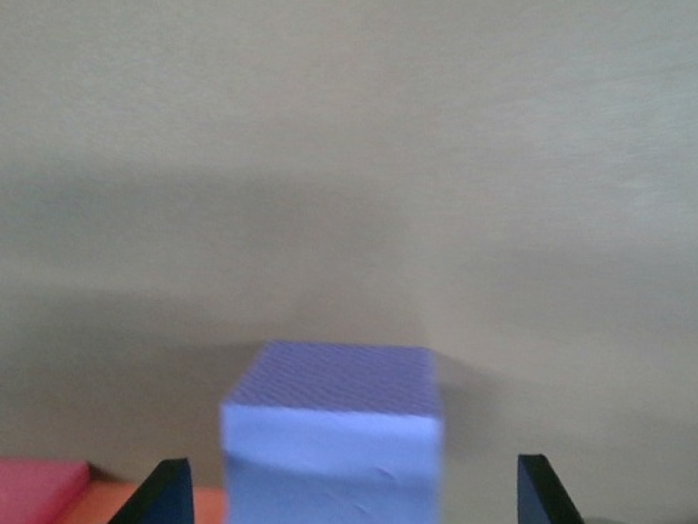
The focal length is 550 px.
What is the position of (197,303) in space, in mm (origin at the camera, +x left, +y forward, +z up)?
(56, 211, -16)

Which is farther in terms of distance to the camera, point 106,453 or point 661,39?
point 106,453

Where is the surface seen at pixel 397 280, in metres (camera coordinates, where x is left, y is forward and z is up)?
(-0.018, 0.203, -0.007)

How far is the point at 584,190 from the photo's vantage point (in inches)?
7.57

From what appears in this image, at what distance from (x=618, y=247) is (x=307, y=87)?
126 millimetres

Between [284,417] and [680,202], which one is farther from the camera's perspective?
[680,202]

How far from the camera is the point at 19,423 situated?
22.6 cm

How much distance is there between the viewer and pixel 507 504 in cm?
21.4

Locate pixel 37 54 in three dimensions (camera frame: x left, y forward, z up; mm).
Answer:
(109, 202, 73)

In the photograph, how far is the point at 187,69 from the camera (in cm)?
19.8

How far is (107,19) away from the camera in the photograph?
19.8cm

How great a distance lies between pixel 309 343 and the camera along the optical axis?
20.9cm

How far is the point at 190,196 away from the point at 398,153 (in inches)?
3.03

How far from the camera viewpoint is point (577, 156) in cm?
19.1

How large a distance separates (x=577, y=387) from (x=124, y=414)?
0.18m

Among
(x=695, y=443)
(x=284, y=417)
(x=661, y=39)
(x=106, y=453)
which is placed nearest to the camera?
(x=284, y=417)

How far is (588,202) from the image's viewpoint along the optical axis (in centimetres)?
19.3

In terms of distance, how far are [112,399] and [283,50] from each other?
0.482ft

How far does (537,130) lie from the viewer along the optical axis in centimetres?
19.1

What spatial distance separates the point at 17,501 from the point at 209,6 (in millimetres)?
187

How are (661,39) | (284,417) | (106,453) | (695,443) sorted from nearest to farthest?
(284,417) → (661,39) → (695,443) → (106,453)

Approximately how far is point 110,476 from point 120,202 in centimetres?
11.0
